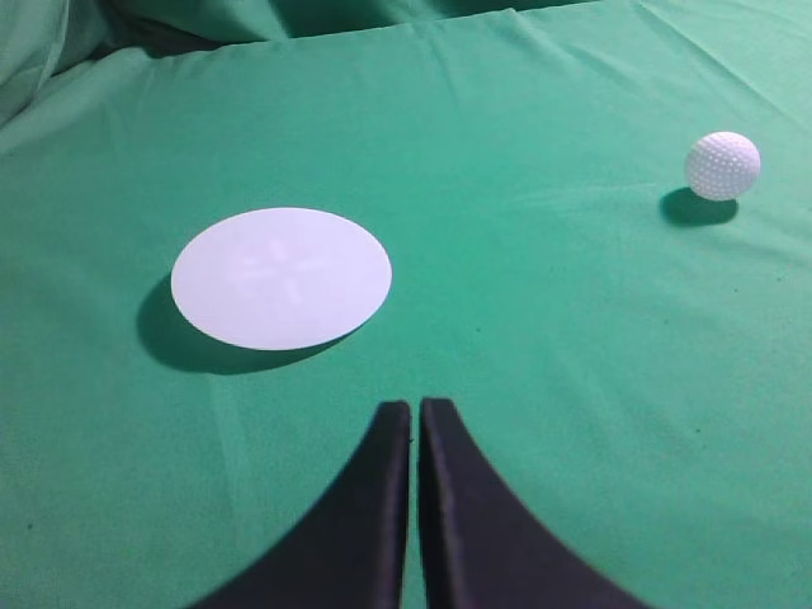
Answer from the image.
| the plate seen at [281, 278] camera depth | 34.3 cm. |
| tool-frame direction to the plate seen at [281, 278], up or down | Down. |
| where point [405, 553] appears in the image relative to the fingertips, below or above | Below. |
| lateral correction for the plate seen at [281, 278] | Left. |
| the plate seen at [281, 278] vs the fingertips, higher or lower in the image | Higher. |
